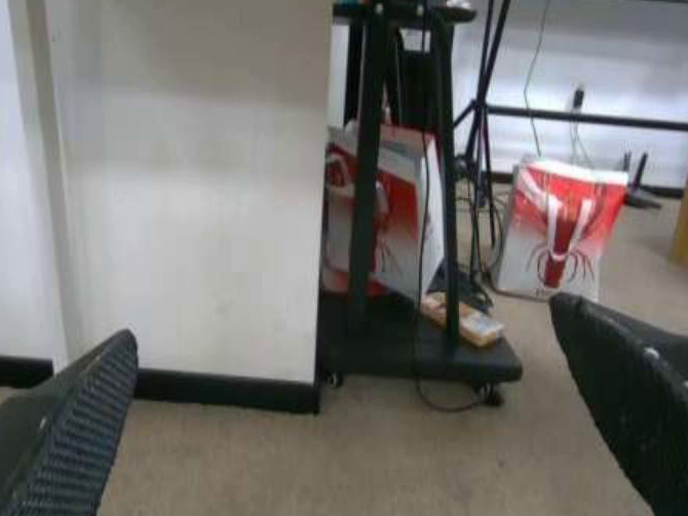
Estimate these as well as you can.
- pixel (599, 231) or pixel (227, 464) in front: Pixel (227, 464).
- pixel (223, 313) depth estimate: 890 millimeters.
- estimated depth of pixel (216, 475): 779 millimeters.
- estimated depth of pixel (80, 34): 763 millimeters.
- distance between pixel (80, 34) and pixel (599, 231): 1345 millimeters.
- pixel (590, 454) camera range: 943 millimeters.
- depth at pixel (178, 275): 867 millimeters.
